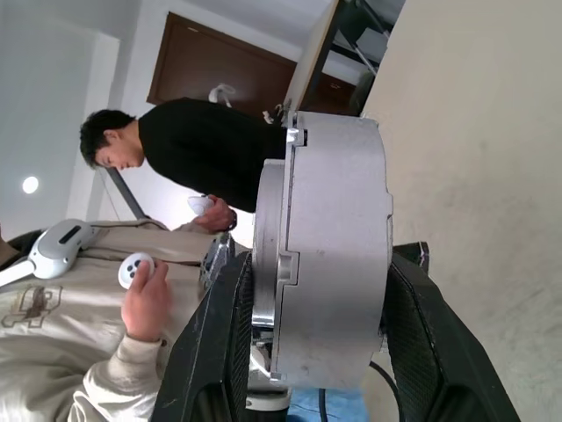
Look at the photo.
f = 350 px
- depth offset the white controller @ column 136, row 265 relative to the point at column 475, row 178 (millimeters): 281
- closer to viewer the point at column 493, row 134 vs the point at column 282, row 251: point at column 282, row 251
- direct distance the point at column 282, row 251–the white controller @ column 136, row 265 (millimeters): 528
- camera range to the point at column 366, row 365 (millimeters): 88
